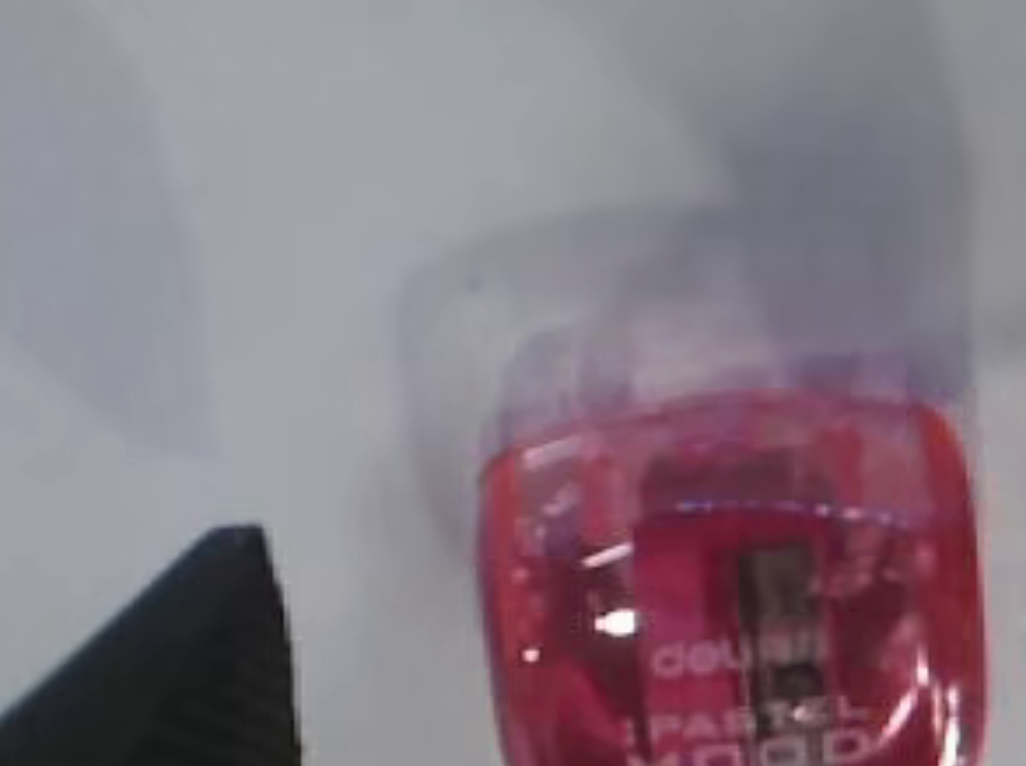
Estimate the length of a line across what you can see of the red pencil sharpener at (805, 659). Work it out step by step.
True size ~ 3.5 cm
Endpoints: (496, 689), (981, 643)
Size in the image = sqrt((981 - 496)**2 + (689 - 643)**2) = 487 px
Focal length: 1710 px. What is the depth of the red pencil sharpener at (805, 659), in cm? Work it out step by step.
Depth = focal length * true size / size in the image = 1710 * 3.5 / 487 = 12.3 cm
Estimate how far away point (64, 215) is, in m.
0.129
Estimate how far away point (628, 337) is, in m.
0.133
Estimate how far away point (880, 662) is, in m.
0.123
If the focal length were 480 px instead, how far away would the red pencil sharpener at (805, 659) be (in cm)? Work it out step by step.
Depth = focal length * true size / size in the image = 480 * 3.5 / 487 = 3.4 cm
